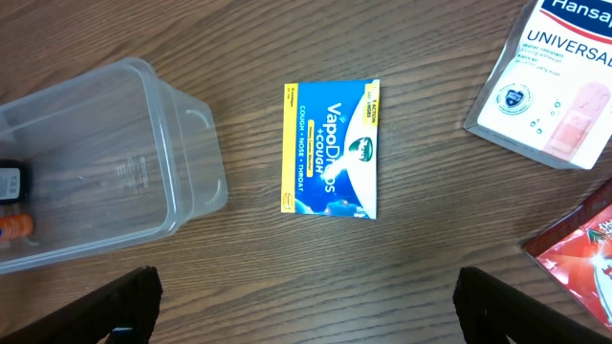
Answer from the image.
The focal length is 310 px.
**What's the sideways correction so the jaws line up with the dark bottle seen at <15, 181>?**
33.9 cm left

**How much does the wrist need to advance for the fingertips to be even with the dark bottle seen at <15, 181>?**
Roughly 24.8 cm

